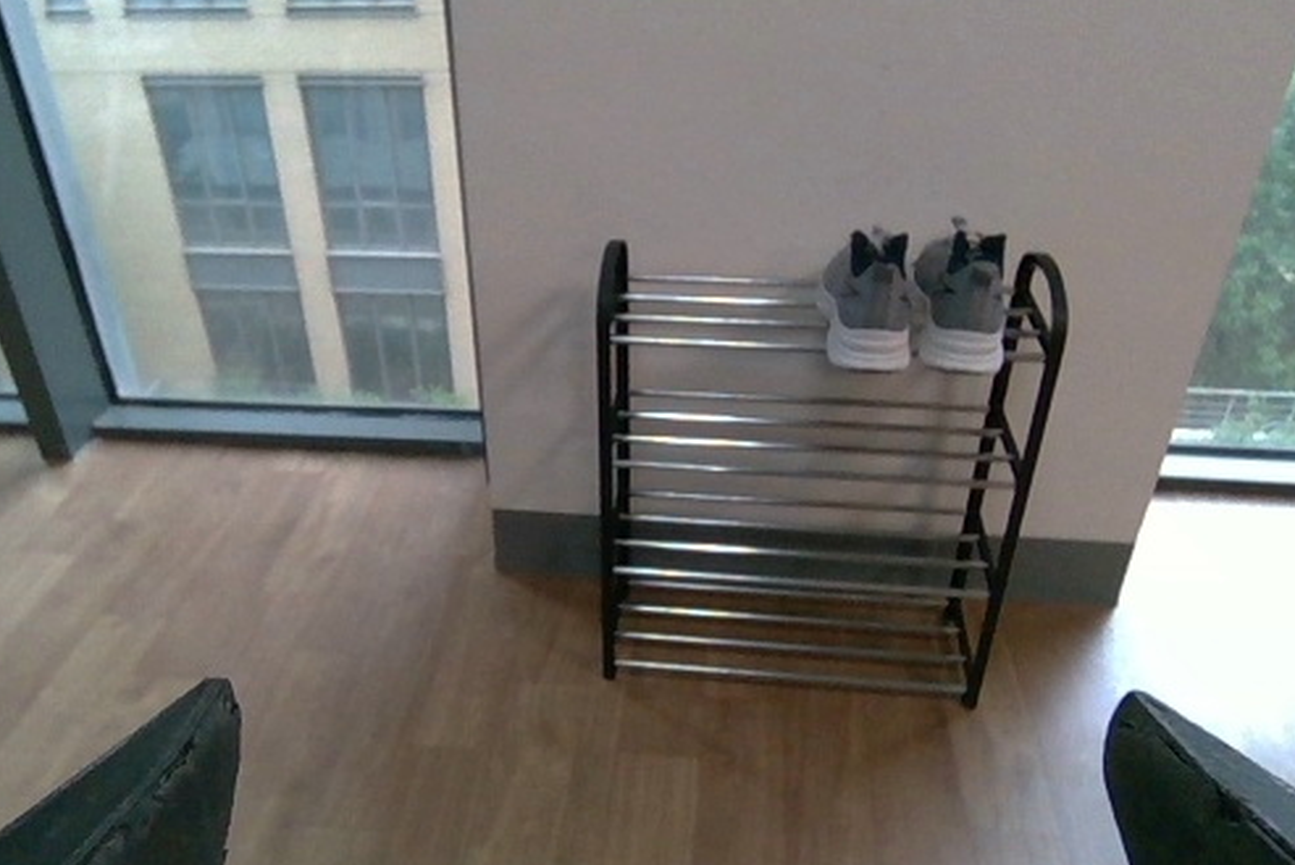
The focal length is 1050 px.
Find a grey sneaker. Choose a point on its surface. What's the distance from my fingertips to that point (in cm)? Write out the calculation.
Where the fingertips would meet: pixel (670, 718), depth ~ 10.0 cm
Grey sneaker: pixel (865, 287), depth ~ 104.2 cm
Ahead = object depth - fingertip depth = 104.2 - 10.0 = 94.2 cm
Right of the fingertips ~ 26.8 cm
Down from the fingertips ~ -21.7 cm
Distance = sqrt(ahead**2 + right**2 + down**2) = sqrt(94.2**2 + 26.8**2 + (-21.7)**2) = 100.3 cm
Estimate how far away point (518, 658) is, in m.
1.27
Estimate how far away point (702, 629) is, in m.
1.31
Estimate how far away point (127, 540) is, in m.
1.51
